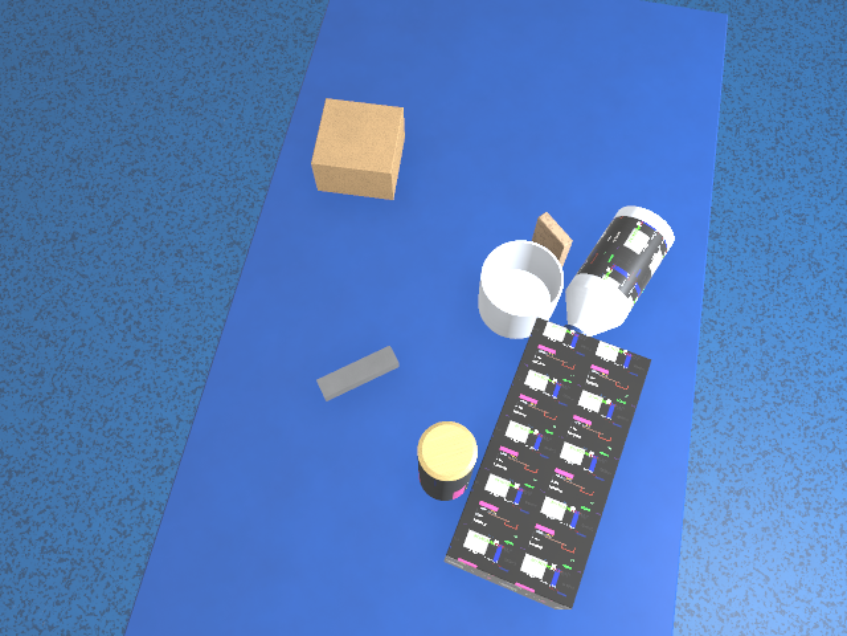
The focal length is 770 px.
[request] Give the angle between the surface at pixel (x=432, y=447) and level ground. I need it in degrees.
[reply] 0°.
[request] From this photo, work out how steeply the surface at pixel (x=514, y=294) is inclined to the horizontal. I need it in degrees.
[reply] 0°.
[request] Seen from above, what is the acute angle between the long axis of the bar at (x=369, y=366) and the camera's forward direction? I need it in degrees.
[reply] 64°.
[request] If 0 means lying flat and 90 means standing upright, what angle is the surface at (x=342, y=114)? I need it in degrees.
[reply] 0°.
